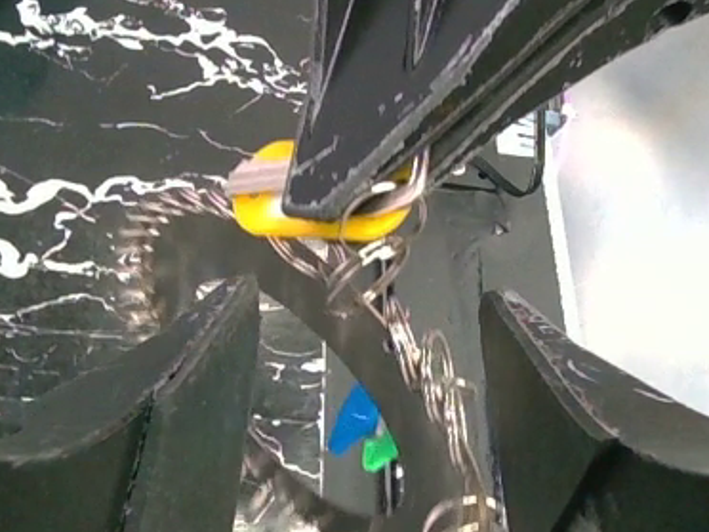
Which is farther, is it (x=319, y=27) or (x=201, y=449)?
(x=319, y=27)

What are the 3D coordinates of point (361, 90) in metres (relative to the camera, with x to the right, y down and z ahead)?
(0.001, -0.035, 0.145)

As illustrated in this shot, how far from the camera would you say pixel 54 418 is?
3.30 inches

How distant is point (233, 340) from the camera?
12.5 cm

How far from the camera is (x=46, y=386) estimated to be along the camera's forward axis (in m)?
0.399

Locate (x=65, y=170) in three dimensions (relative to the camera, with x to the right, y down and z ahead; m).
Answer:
(-0.174, -0.058, 0.452)

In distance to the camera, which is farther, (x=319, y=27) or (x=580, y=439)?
(x=319, y=27)

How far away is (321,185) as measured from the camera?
0.143 meters

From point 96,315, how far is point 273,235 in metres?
0.293

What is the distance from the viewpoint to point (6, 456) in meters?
0.067

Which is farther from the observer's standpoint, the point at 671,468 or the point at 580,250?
the point at 580,250

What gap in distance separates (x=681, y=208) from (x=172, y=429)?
21.81 inches

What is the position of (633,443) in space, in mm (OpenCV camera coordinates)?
(28, 17, 73)

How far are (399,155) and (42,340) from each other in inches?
12.88

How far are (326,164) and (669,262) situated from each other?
465 millimetres

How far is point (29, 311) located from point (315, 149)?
319mm

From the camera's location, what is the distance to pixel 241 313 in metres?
0.132

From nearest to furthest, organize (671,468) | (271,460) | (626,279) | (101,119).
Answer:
(671,468) → (271,460) → (101,119) → (626,279)

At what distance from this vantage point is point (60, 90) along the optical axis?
0.474 m

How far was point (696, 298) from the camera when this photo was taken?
53.4 centimetres

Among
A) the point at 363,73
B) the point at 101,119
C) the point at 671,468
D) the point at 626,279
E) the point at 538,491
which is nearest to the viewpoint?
the point at 671,468

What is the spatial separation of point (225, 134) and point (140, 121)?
0.055m

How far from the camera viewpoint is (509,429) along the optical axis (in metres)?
0.115
